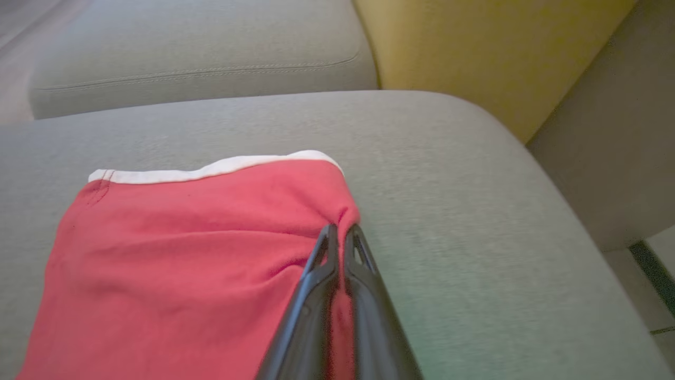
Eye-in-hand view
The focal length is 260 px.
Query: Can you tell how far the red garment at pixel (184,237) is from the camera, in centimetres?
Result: The estimated depth of the red garment at pixel (184,237) from the camera is 14.2 centimetres.
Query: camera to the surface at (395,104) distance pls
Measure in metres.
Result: Seen from the camera, the surface at (395,104) lies at a depth of 0.284 metres.
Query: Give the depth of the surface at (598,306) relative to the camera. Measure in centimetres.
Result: The surface at (598,306) appears at a camera distance of 16.1 centimetres.
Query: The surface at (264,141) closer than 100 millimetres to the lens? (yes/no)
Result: No.
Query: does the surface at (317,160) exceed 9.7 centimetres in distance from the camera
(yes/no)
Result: Yes.
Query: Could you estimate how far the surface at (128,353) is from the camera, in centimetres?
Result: Seen from the camera, the surface at (128,353) lies at a depth of 11.8 centimetres.
